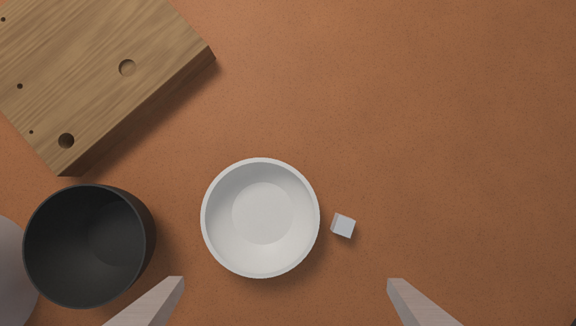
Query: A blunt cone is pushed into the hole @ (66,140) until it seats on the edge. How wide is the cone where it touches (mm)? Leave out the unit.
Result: 18
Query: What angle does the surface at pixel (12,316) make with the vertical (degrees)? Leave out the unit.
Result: 14
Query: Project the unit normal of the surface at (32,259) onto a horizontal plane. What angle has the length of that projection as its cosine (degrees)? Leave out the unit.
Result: 4
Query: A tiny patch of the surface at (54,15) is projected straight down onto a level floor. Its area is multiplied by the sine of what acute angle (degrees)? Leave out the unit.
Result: 90
